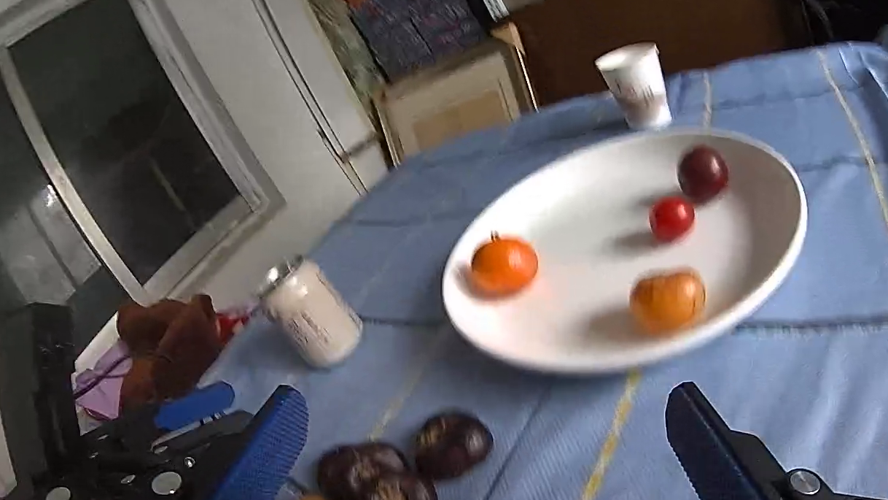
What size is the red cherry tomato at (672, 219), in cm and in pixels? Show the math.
Real size ≈ 2.9 cm
Edge pixels: (669, 196), (675, 240)
Size in pixels = √((675 − 669)² + (240 − 196)²) = 44 px
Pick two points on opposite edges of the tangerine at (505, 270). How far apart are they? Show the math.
Real size ≈ 4.6 cm
Edge pixels: (472, 256), (532, 282)
Size in pixels = √((532 − 472)² + (282 − 256)²) = 65 px
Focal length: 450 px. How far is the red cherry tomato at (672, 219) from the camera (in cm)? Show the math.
Depth = focal length × real size / size in pixels = 450 × 2.9 / 44 = 29.7 cm
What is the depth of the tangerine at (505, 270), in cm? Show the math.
Depth = focal length × real size / size in pixels = 450 × 4.6 / 65 = 31.8 cm
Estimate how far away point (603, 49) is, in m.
1.199
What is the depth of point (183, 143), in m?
1.219
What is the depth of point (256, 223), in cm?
137.6
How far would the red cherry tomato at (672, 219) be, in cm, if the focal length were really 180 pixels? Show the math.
Depth = focal length × real size / size in pixels = 180 × 2.9 / 44 = 11.9 cm
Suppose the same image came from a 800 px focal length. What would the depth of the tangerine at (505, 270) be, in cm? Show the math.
Depth = focal length × real size / size in pixels = 800 × 4.6 / 65 = 56.6 cm
